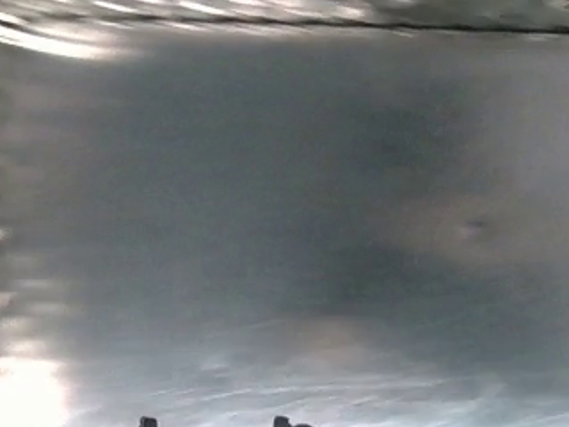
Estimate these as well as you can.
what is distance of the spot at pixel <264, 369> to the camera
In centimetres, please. 14.3 centimetres
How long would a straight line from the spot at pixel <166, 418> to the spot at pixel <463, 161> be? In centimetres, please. 8.1 centimetres
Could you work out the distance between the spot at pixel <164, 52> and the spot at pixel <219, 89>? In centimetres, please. 1.4 centimetres
